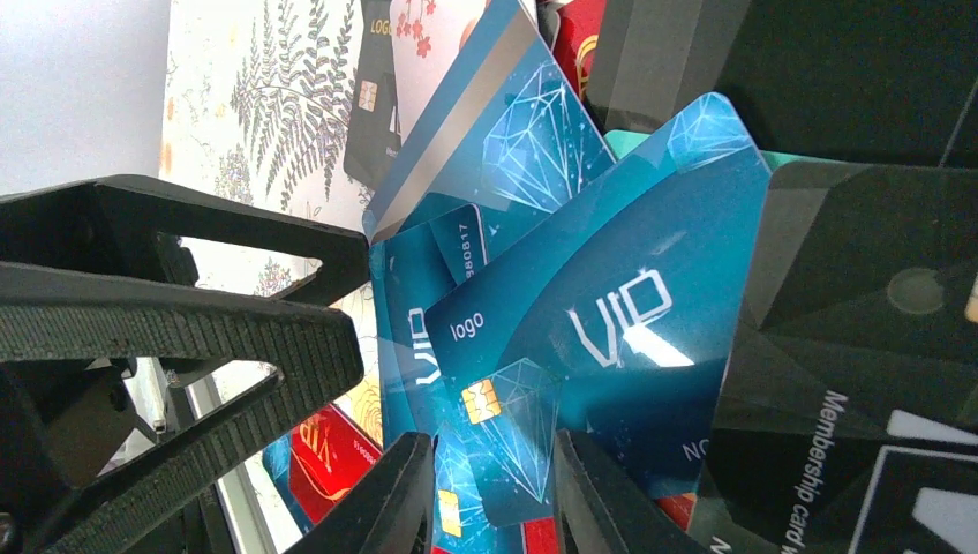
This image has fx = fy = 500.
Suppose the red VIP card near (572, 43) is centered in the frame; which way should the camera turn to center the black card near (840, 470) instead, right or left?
right
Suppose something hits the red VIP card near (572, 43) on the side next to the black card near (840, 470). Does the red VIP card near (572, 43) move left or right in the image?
left
